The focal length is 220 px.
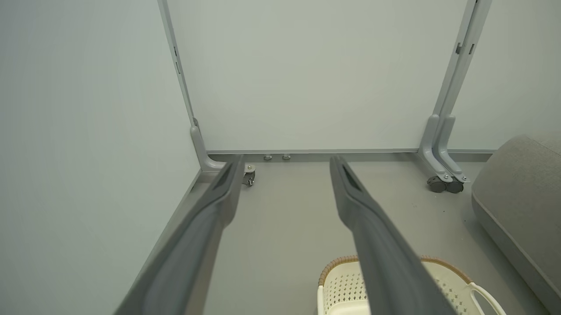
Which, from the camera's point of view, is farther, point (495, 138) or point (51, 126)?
point (495, 138)

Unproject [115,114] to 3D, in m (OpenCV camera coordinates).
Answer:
(-0.335, -0.071, 0.422)

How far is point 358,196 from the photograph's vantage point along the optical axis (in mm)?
82

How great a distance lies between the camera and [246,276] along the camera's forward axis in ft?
1.843

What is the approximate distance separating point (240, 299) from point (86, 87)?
1.820 feet

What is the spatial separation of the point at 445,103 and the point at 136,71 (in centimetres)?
101.1

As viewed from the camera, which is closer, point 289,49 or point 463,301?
point 463,301

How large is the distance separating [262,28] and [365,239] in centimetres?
75.0

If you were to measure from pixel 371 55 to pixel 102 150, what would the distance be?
795mm

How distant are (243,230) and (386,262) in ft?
2.222

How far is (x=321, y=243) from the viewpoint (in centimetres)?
63.8

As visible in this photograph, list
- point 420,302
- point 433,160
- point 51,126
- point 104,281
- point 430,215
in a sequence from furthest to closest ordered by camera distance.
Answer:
point 433,160 → point 430,215 → point 104,281 → point 51,126 → point 420,302

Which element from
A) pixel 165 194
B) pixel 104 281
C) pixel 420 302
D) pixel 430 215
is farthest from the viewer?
pixel 430 215

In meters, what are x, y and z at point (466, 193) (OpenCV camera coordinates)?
(0.687, 0.163, 0.779)

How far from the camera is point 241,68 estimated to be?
752 mm

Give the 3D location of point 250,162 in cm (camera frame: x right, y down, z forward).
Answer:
(-14.3, 5.5, 99.3)

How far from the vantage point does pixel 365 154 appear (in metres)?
0.966

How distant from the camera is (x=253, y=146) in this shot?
3.020 ft

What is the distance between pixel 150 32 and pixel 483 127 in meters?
1.217

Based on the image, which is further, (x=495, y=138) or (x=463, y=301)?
(x=495, y=138)

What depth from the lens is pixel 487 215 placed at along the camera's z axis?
572mm

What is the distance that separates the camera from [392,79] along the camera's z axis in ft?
2.520

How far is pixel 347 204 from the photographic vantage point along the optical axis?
85 mm
